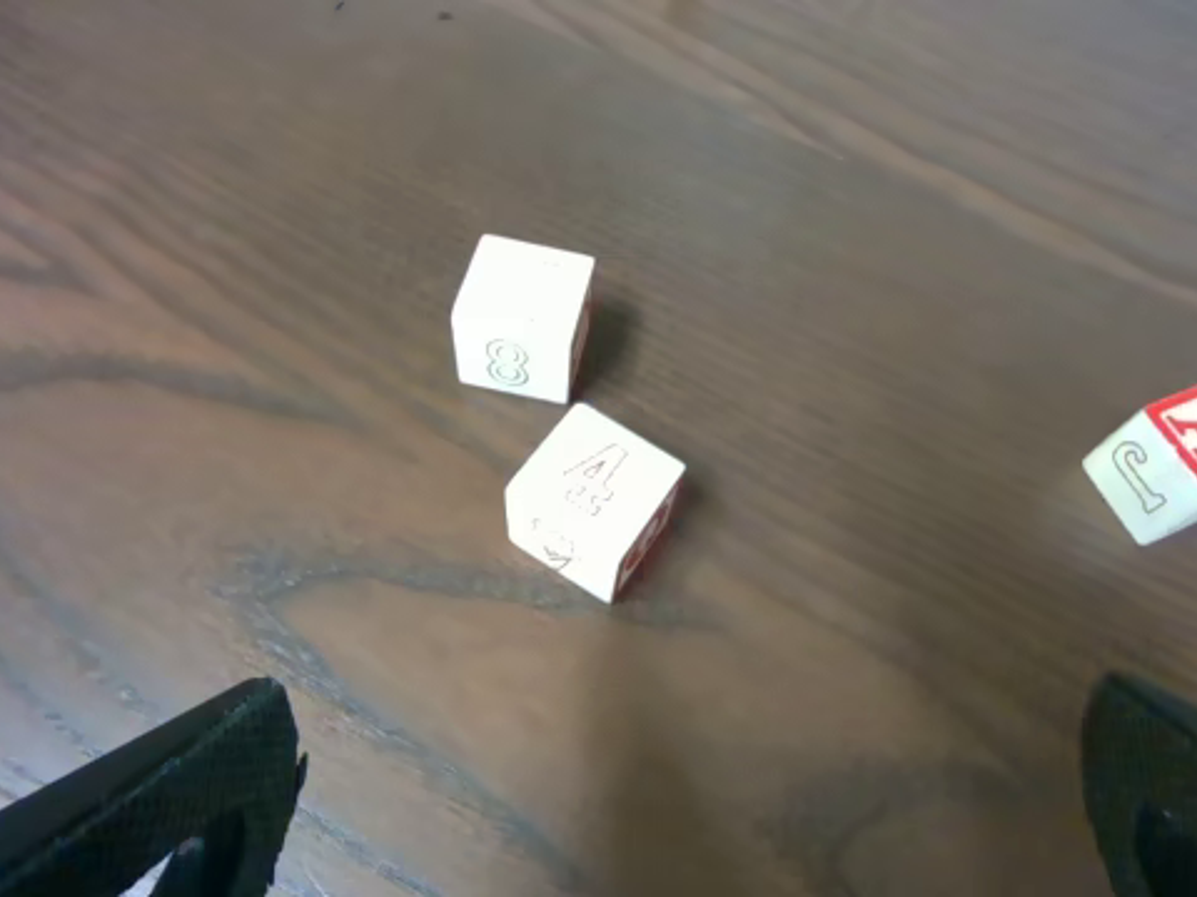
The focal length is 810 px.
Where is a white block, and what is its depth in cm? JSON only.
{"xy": [592, 489], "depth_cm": 17.5}
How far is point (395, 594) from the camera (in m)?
0.190
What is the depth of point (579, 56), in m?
0.300
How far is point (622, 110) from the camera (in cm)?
28.7
